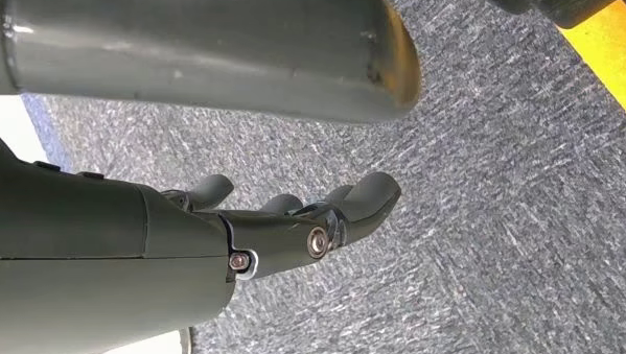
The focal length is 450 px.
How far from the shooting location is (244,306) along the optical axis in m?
0.976

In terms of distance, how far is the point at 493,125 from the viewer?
630 mm

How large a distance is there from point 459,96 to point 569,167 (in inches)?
6.45

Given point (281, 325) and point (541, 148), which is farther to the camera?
point (281, 325)

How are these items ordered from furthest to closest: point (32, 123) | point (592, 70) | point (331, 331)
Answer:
point (32, 123)
point (331, 331)
point (592, 70)

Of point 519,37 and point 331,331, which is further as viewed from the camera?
point 331,331

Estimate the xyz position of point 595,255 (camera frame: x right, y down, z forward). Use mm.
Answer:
(352, 97, 597)

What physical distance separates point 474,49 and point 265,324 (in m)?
0.664

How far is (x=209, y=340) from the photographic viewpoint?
1.066 metres

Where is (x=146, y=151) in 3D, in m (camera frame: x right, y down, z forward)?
(-0.407, -0.061, 1.067)

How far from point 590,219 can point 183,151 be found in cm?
76.2

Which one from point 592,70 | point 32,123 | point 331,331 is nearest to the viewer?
point 592,70

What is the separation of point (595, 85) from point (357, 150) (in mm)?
332

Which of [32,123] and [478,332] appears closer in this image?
[478,332]

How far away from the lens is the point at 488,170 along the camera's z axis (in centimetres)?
64.5

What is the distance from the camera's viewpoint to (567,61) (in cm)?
56.9

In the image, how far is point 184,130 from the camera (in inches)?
38.65

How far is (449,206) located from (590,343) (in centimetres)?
24.2

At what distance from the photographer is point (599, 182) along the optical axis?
0.578m

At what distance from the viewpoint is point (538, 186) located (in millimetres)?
615

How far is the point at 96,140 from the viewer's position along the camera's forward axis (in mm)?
1186

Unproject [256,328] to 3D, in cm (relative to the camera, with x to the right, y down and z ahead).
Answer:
(-12.3, 32.4, 96.9)

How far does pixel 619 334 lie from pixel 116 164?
108.0 cm
